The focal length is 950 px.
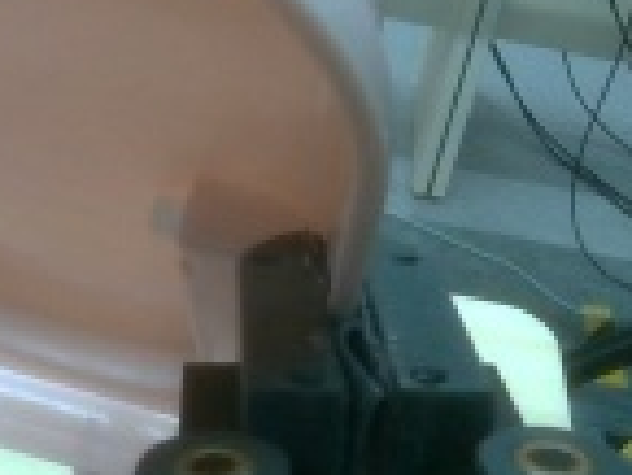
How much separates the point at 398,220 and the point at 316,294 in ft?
5.067

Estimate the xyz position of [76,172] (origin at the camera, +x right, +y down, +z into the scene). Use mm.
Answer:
(-44, -12, 169)

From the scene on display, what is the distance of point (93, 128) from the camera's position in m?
0.164

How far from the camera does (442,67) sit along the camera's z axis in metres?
1.605

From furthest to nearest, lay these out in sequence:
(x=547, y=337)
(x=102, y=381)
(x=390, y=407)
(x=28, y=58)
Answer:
(x=547, y=337), (x=102, y=381), (x=28, y=58), (x=390, y=407)

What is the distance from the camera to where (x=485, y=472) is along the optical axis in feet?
0.232

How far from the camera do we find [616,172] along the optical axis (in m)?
1.870

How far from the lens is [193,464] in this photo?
72 millimetres

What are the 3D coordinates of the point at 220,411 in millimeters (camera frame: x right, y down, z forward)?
(-9, 16, 84)

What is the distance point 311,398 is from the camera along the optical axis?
78 mm

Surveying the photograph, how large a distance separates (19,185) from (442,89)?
1489 millimetres

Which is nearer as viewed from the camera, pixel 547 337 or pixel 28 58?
pixel 28 58

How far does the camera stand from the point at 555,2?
148.8cm

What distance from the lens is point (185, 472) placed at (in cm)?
7.0

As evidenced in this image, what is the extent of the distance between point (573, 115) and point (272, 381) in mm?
2015

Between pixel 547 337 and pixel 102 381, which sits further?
pixel 547 337

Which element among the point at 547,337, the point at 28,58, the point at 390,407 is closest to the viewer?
the point at 390,407

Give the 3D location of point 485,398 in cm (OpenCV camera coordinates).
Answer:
(1.4, 1.3, 7.8)

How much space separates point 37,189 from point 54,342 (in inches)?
1.21

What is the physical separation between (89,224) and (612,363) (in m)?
1.220

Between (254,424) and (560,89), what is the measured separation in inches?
81.24

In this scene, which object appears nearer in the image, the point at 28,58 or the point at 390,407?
the point at 390,407

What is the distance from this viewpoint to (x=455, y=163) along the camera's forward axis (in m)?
1.813
